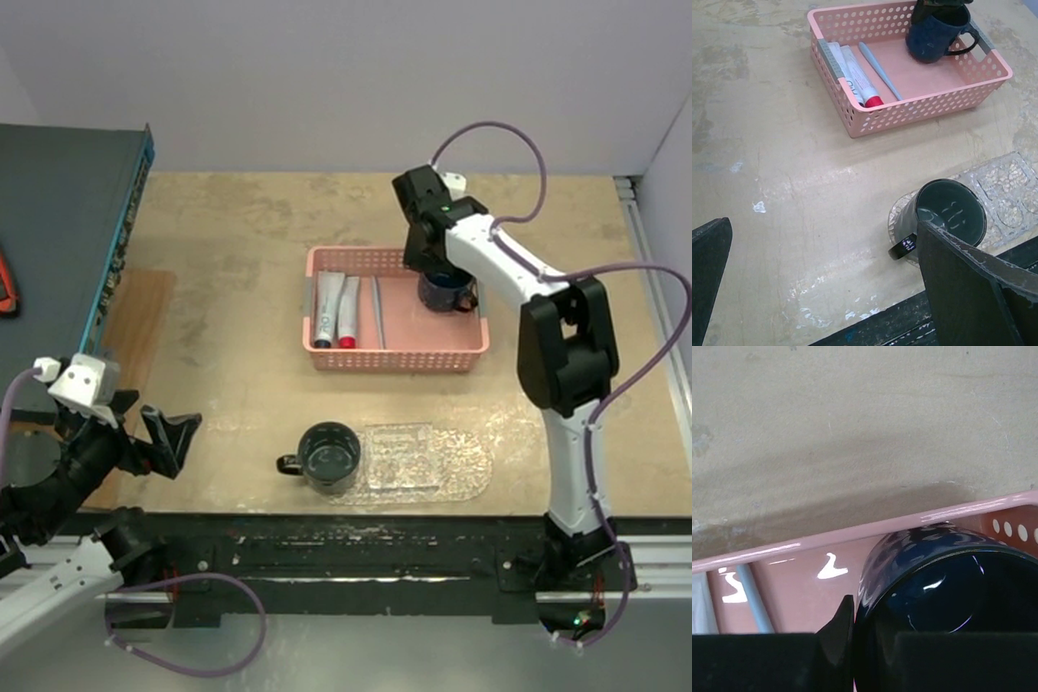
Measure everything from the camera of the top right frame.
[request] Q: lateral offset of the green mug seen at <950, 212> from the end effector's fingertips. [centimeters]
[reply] 16 centimeters to the right
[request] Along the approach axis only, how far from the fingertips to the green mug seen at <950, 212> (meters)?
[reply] approximately 0.16 meters
